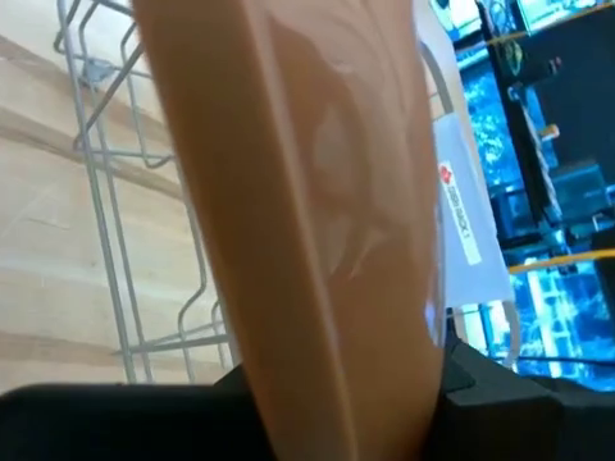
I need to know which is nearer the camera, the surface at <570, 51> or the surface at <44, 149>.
the surface at <44, 149>
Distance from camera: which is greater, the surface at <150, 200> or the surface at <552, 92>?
the surface at <552, 92>
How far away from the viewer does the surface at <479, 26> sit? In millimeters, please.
2222 millimetres
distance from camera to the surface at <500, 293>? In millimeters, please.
350 millimetres
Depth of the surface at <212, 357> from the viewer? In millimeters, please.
279 millimetres
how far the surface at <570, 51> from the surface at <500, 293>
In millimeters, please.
2922 millimetres
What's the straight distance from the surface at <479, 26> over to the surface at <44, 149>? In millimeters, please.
2490 millimetres
